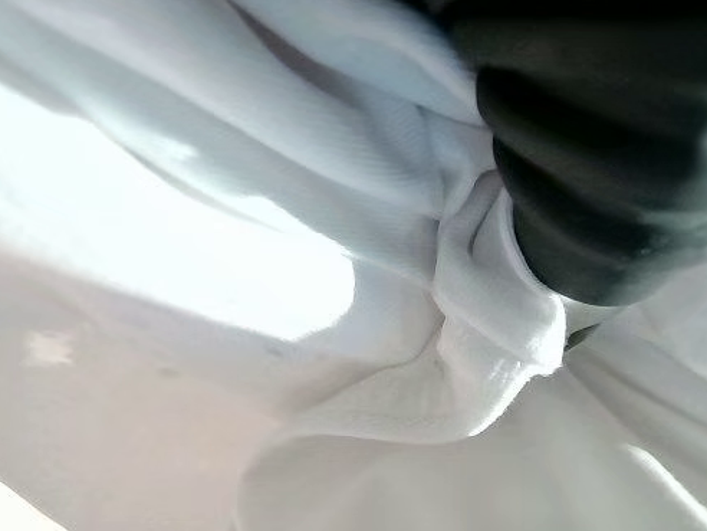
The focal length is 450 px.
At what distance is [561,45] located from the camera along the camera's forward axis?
0.184ft

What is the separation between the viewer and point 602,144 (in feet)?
0.20

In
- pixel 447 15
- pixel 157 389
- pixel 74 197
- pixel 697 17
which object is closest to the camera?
pixel 697 17

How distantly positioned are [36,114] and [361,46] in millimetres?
73

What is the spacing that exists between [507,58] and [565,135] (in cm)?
1.3

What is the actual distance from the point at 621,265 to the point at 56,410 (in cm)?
16.6

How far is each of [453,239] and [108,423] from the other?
13.5 centimetres

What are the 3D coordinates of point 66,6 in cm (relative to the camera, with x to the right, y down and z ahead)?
(-5.0, -4.6, 8.5)

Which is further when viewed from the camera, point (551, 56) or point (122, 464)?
point (122, 464)

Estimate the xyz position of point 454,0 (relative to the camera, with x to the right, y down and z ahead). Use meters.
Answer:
(0.014, -0.036, 0.064)

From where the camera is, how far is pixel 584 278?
0.241 ft

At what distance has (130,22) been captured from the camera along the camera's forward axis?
3.28 inches

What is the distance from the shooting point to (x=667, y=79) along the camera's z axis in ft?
0.17

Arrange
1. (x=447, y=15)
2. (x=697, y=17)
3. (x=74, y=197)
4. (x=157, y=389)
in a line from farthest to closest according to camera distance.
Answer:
(x=157, y=389), (x=74, y=197), (x=447, y=15), (x=697, y=17)

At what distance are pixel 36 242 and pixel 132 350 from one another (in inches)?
1.59

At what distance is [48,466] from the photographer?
15.2 centimetres

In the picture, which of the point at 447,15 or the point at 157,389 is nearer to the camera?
the point at 447,15

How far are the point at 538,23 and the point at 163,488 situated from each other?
0.17 m

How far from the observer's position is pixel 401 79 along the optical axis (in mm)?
70

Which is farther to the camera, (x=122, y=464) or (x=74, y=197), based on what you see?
(x=122, y=464)

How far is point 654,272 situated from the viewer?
7.5 cm

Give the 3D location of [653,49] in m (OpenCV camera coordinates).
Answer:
(0.032, -0.023, 0.050)

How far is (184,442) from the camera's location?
15.4 cm
